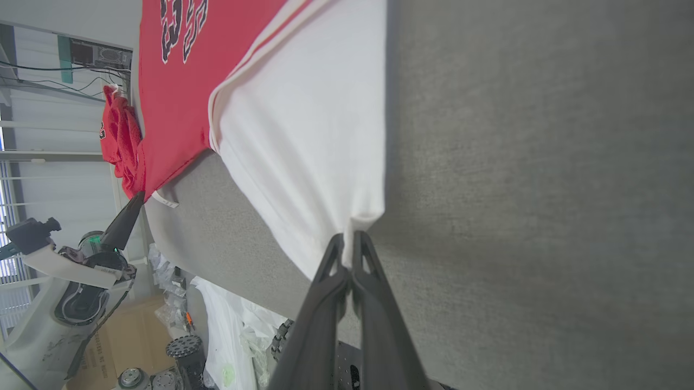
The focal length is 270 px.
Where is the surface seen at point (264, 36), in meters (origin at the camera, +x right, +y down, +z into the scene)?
(-0.043, -0.083, 0.139)

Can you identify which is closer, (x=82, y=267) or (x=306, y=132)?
(x=306, y=132)

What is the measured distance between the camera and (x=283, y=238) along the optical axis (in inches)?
5.77

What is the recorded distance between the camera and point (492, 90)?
7.6cm

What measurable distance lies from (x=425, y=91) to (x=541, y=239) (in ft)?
0.188

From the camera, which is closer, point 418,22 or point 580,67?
point 580,67

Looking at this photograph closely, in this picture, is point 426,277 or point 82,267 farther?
point 82,267

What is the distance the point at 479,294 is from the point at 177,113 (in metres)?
0.285

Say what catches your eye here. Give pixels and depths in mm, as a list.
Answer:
- white sleeve (303, 135): 132 mm

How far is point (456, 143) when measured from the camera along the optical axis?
0.281 ft

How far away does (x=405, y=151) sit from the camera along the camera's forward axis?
0.324 feet

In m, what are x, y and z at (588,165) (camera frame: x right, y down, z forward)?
(0.058, -0.007, 0.063)

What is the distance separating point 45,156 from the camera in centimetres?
154.3

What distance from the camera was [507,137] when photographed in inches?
2.95

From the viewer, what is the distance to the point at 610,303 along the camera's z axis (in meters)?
0.063

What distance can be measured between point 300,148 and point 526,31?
0.098 m

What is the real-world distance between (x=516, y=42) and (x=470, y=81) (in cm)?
1.5

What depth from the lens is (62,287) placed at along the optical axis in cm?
28.8
